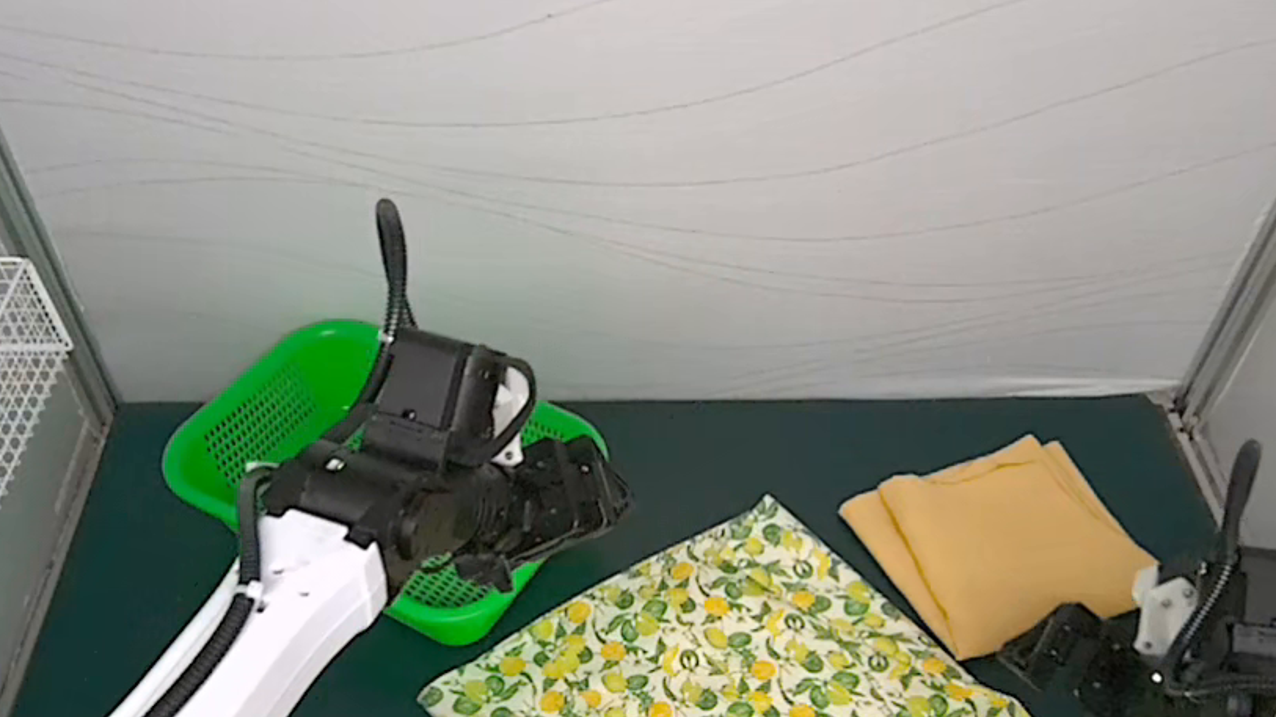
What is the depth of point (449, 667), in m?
1.013
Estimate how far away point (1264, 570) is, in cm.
70.9
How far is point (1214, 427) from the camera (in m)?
1.276
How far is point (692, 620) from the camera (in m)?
1.051
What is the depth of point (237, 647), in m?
0.507
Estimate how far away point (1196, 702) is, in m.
0.677
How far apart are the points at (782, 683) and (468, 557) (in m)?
0.418
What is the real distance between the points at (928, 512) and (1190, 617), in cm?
42.1
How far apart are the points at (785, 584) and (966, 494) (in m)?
0.216
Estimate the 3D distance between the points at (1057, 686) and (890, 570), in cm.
29.8
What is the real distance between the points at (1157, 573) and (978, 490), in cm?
30.0
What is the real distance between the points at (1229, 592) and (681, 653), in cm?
46.1
